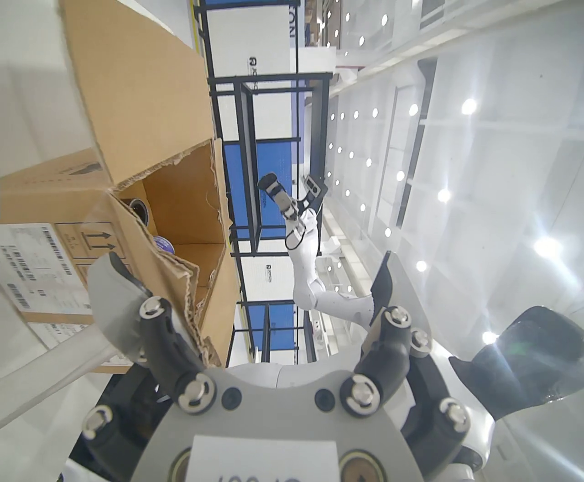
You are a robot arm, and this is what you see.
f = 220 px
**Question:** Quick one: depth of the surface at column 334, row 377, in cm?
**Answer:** roughly 6.2cm

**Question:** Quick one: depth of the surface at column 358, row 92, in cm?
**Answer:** roughly 569.1cm

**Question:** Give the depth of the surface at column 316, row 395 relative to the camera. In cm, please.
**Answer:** roughly 5.9cm

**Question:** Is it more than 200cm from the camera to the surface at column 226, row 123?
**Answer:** yes

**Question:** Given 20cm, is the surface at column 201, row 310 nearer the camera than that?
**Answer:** no

